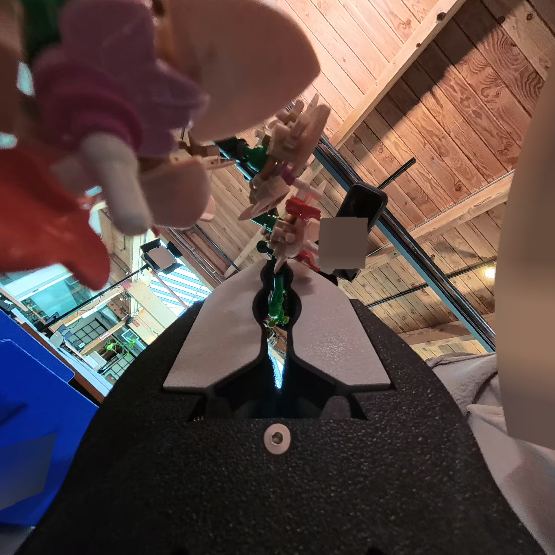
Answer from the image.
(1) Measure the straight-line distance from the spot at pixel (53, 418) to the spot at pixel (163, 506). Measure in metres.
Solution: 0.266
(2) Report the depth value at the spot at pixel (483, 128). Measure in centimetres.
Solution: 178.3
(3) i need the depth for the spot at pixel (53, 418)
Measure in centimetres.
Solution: 21.2
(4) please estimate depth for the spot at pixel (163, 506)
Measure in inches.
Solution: 1.6
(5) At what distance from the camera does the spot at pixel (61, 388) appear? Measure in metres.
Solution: 0.207
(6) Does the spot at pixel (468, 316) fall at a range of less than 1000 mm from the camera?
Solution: no
